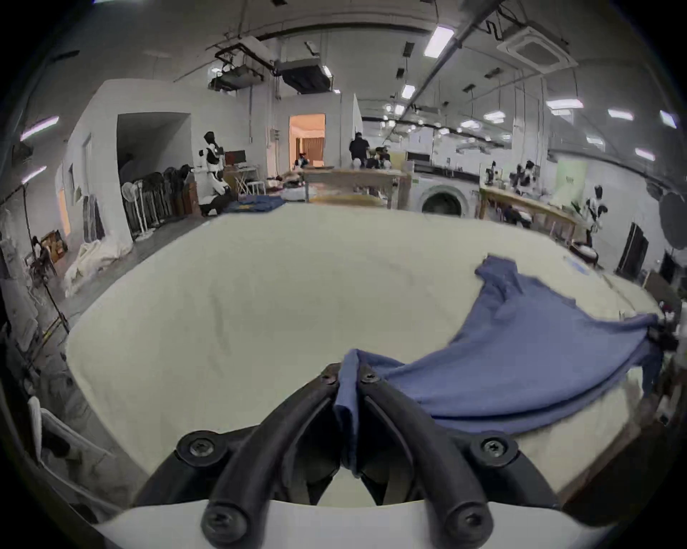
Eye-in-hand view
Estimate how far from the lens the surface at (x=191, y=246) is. 538 mm
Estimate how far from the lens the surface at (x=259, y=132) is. 4535 mm
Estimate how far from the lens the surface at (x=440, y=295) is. 356 mm
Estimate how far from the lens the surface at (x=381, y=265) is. 452 mm
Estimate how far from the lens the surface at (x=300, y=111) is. 4746 mm
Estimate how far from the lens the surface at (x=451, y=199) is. 1418 mm
